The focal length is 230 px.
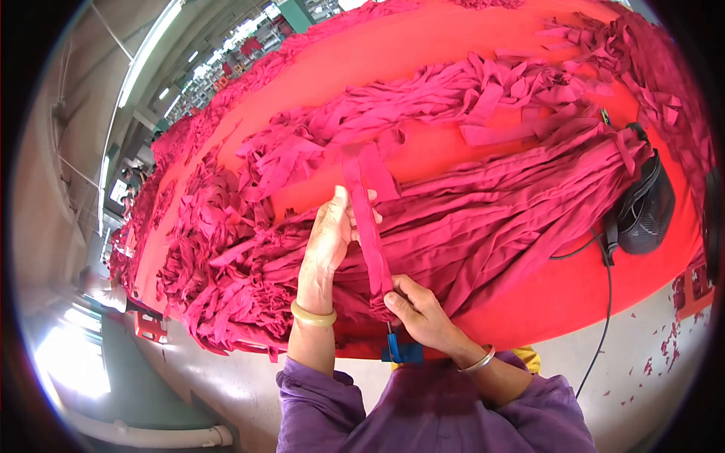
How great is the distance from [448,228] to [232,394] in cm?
206.1

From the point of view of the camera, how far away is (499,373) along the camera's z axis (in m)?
0.228

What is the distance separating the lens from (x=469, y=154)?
1.445 ft

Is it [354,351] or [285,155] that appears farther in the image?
[285,155]

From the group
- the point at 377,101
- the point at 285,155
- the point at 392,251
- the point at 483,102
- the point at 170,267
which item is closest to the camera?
the point at 392,251

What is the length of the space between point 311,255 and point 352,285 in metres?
0.122

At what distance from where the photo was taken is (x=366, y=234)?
28.5cm

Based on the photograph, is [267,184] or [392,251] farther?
[267,184]

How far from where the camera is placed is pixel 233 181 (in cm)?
75.5

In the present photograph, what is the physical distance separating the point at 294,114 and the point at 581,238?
86.7 centimetres

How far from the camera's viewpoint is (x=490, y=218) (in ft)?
1.067

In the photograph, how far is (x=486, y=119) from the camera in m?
0.430

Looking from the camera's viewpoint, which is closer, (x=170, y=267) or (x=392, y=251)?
(x=392, y=251)

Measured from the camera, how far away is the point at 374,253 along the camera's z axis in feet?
0.923

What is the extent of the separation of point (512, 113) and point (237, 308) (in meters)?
0.777

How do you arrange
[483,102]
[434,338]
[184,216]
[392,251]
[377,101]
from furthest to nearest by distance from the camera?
[184,216], [377,101], [483,102], [392,251], [434,338]

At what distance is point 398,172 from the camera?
1.599 ft

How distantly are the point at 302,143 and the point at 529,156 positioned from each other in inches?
21.21

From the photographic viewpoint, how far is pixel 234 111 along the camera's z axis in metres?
1.334

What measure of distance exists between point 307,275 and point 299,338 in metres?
0.094

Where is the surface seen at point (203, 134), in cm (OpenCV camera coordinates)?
(-134.6, -74.6, 144.2)

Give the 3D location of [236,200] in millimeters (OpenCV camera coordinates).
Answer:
(-428, -82, 664)

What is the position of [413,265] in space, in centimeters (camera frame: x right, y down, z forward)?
(7.1, 6.3, 36.0)
